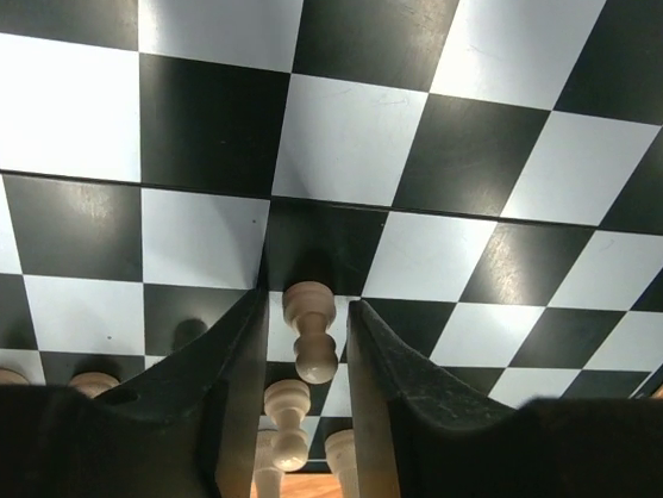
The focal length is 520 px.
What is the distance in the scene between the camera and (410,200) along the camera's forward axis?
0.444 ft

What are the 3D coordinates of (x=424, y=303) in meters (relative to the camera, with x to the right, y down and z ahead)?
(0.029, 0.017, 0.162)

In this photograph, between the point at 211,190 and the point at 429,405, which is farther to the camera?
the point at 211,190

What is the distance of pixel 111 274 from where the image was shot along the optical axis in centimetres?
13.8

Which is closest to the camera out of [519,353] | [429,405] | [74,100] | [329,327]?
[429,405]

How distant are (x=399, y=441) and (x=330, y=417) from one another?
0.14 m

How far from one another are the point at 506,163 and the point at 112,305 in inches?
4.52

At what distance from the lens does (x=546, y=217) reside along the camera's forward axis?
0.15 meters

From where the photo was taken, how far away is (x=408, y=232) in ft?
0.47

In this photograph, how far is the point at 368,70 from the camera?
111mm

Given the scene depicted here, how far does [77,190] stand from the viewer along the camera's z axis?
4.72 inches

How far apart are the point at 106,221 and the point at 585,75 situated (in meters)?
0.12

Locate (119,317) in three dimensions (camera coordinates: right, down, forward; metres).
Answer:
(-0.062, 0.020, 0.148)

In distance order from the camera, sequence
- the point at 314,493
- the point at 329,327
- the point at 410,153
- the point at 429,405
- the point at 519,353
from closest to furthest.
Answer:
the point at 429,405, the point at 410,153, the point at 329,327, the point at 519,353, the point at 314,493

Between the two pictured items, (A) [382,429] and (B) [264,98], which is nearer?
(A) [382,429]

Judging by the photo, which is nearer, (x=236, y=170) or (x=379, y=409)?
(x=379, y=409)

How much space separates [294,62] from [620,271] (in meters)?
0.12

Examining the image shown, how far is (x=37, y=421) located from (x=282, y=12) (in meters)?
0.09

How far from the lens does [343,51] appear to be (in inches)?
4.24

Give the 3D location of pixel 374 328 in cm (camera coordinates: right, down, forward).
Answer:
(0.9, 1.7, 11.2)

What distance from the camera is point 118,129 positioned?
0.367 ft

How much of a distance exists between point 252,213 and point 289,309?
3.1cm

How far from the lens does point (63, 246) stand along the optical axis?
0.13m
